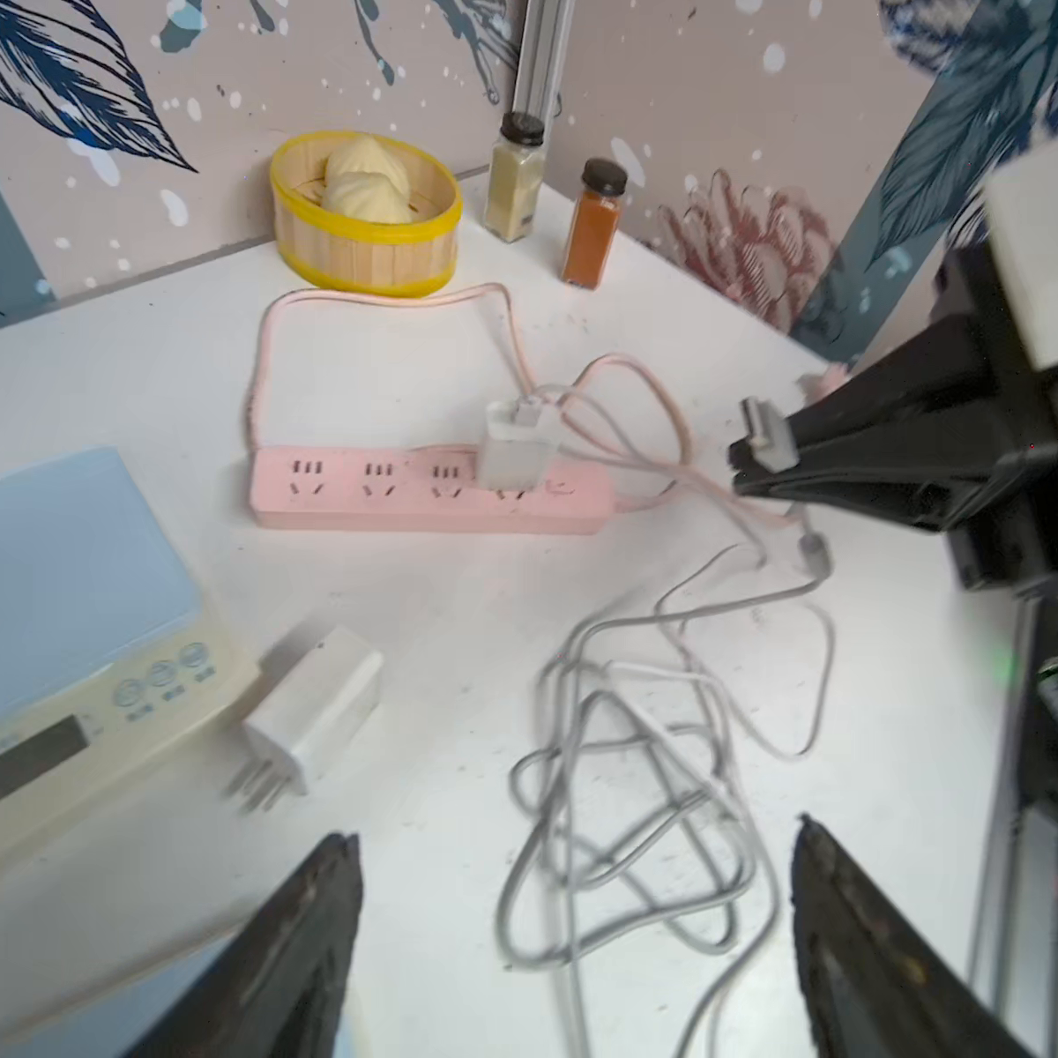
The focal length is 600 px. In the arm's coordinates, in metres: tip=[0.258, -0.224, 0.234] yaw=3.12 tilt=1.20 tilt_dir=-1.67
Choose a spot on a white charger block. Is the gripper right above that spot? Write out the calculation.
White charger block: pixel (301, 729)
Going straight down, the gripper lands at: (453, 997)
Gap right in the picture ≈ -0.080 m
Gap up in the picture ≈ 0.080 m
Picture right, in the arm's axes = (cos(yaw), sin(yaw)) = (cos(3.12), sin(3.12)) = (-1.000, 0.022)
Picture up, in the arm's axes = (-sin(yaw), cos(yaw)) = (-0.022, -1.000)
Move = gap right × picture right + gap up × picture up = -0.080 × (-1.000, 0.022) + 0.080 × (-0.022, -1.000) = (0.078, -0.082) m
Goal = tip + move = (0.258, -0.224) + (0.078, -0.082) = (0.336, -0.306) m
Length of the move = √(0.078² + (-0.082)²) = 0.113 m
Lined up (within 0.02 m)? 0.113 ≥ 0.02, so no
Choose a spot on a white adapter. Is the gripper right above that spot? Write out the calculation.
White adapter: pixel (525, 424)
Going straight down, the gripper lands at: (453, 997)
Gap right in the picture ≈ 0.003 m
Gap up in the picture ≈ 0.244 m
Picture right, in the arm's axes = (cos(yaw), sin(yaw)) = (cos(3.12), sin(3.12)) = (-1.000, 0.022)
Picture up, in the arm's axes = (-sin(yaw), cos(yaw)) = (-0.022, -1.000)
Move = gap right × picture right + gap up × picture up = 0.003 × (-1.000, 0.022) + 0.244 × (-0.022, -1.000) = (-0.008, -0.244) m
Goal = tip + move = (0.258, -0.224) + (-0.008, -0.244) = (0.250, -0.468) m
Length of the move = √((-0.008)² + (-0.244)²) = 0.244 m
Lined up (within 0.02 m)? 0.244 ≥ 0.02, so no
